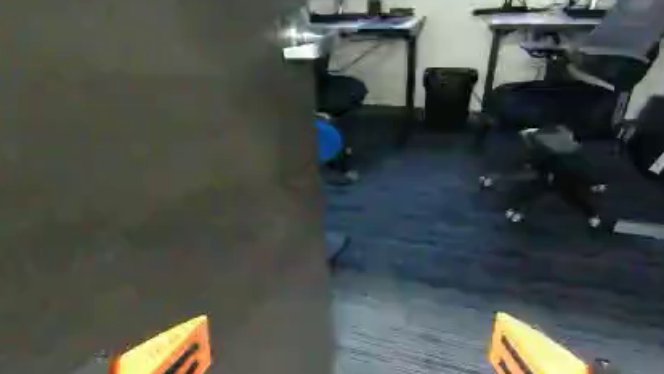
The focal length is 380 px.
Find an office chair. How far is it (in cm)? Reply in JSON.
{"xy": [615, 15], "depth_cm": 164.6}
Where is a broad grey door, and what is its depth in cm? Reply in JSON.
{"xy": [69, 142], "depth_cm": 27.3}
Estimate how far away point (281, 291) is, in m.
0.73
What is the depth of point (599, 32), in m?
1.70
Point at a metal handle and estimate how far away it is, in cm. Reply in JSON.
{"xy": [305, 39], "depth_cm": 65.2}
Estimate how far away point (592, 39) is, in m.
1.72
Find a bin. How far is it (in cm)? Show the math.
Position in the image: (448, 93)
Endpoints: (449, 68), (449, 130)
Span in pixels = 130 - 68 = 62 px
Real span ≈ 43.0 cm
Distance from the camera = focal length * real span / span in pixels = 380 * 43.0 / 62 = 263.5 cm
